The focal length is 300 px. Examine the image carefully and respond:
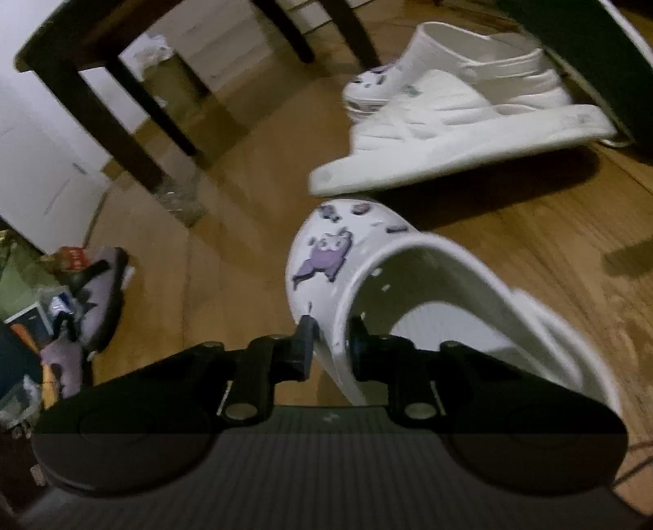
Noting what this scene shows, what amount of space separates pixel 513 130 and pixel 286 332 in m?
0.246

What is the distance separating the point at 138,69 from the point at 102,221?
644 mm

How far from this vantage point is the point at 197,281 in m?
0.387

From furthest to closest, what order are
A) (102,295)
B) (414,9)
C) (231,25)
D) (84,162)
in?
(84,162), (231,25), (414,9), (102,295)

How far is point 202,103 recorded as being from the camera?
3.616ft

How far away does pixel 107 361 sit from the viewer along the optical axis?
42.3cm

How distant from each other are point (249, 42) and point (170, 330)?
1203 mm

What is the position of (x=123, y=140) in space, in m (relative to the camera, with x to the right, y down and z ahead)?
(-0.306, -0.179, 0.354)

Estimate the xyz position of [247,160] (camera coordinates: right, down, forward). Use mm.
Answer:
(-148, -180, 517)

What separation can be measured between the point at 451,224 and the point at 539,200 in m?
0.083

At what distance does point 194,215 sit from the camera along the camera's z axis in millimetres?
482

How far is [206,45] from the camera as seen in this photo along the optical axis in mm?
962

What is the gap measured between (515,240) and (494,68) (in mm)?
150

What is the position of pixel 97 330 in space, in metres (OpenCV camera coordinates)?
(-0.420, 0.127, 0.426)

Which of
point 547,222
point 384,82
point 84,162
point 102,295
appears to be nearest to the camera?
point 547,222

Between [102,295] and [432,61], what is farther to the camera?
[102,295]

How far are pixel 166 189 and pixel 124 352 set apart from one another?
278 millimetres

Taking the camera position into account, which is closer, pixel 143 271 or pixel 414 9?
pixel 143 271

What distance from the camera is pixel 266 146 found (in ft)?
1.662

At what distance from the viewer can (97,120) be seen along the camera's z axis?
0.311m

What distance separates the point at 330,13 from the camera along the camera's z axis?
387 mm

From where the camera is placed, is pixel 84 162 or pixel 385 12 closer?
pixel 385 12

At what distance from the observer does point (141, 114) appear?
1.226m
